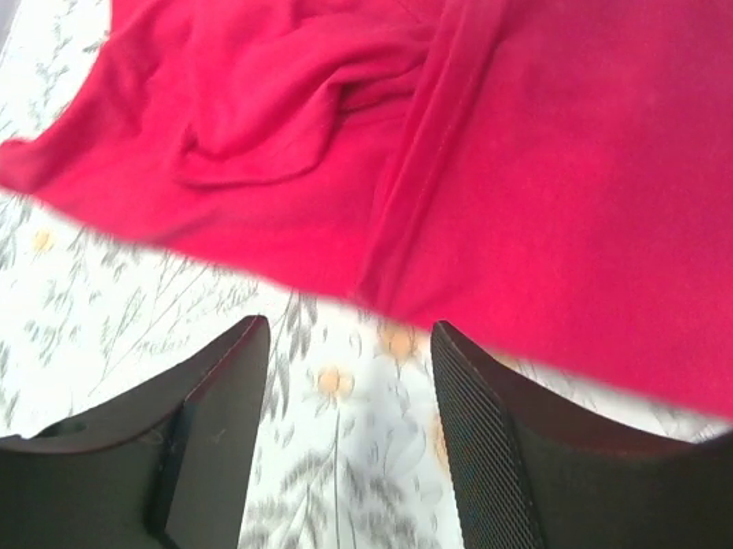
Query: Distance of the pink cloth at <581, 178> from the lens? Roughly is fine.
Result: 20 centimeters
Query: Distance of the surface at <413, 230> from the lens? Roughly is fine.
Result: 21 centimeters
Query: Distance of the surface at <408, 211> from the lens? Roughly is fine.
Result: 21 centimeters
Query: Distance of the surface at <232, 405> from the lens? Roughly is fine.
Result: 11 centimeters
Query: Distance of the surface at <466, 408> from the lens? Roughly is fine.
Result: 10 centimeters
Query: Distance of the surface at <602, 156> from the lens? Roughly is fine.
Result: 19 centimeters
